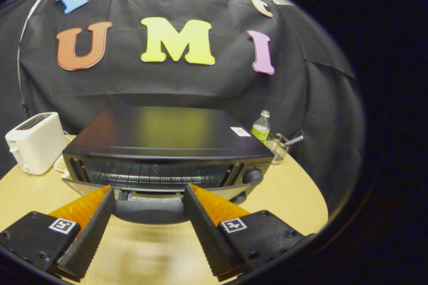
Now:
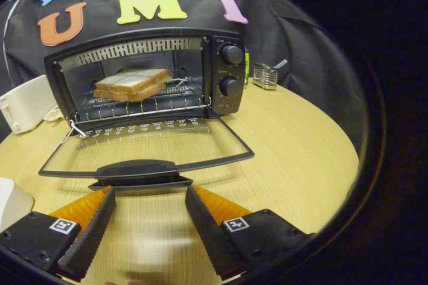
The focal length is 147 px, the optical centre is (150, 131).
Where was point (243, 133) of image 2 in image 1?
hidden
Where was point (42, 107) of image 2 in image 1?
[53, 149]
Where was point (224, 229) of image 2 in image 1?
on the gripper
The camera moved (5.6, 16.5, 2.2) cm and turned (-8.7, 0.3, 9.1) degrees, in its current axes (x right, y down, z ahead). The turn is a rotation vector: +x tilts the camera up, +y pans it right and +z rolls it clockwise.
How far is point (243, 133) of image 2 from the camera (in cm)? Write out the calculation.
Match in image 1: hidden, so can't triangulate
Estimated depth ≈ 22.2 cm
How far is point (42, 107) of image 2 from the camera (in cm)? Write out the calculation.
Match in image 1: (53, 149)
Lens distortion: too large to triangulate
Estimated depth ≈ 38.9 cm
